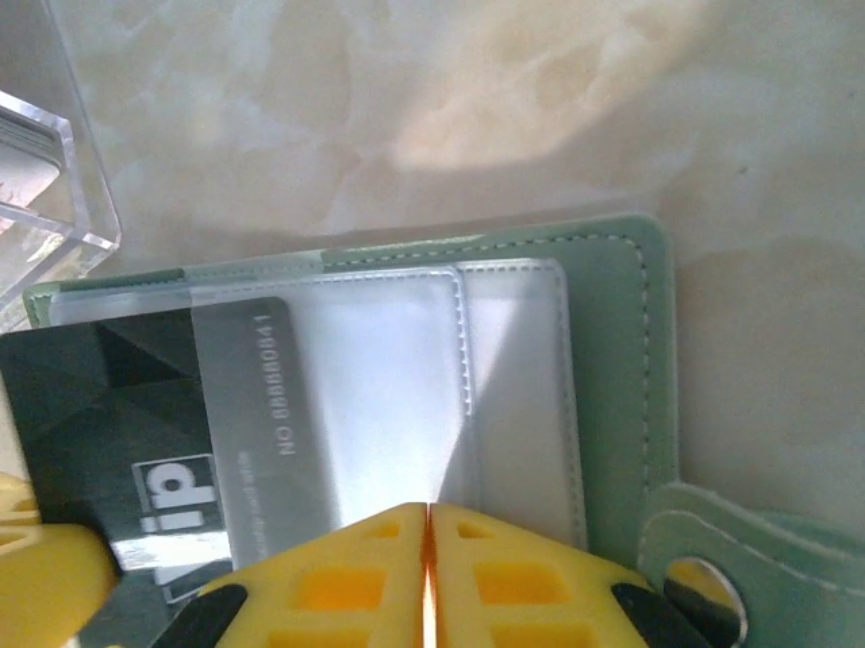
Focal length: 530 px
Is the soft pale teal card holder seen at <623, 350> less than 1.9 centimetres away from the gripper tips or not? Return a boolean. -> False
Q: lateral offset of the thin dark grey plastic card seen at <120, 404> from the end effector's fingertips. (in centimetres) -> Roughly 6 centimetres to the left for the thin dark grey plastic card seen at <120, 404>.
